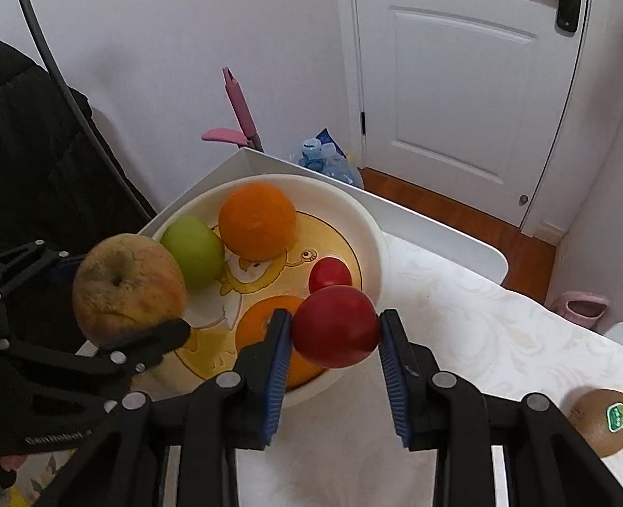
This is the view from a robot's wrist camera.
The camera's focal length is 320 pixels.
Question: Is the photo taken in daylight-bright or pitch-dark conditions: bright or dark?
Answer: Bright

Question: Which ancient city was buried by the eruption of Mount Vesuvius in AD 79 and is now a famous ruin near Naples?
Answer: Pompeii

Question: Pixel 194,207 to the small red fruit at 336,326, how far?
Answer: 21.3 cm

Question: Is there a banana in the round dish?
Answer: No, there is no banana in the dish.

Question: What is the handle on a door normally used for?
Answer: It is used to open and close the door.

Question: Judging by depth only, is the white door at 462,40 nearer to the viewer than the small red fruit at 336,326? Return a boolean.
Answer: False

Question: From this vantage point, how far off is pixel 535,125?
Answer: 77.1 cm

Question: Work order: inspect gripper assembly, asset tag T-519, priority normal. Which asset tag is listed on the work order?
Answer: T-519

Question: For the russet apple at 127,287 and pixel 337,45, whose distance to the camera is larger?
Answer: Pixel 337,45

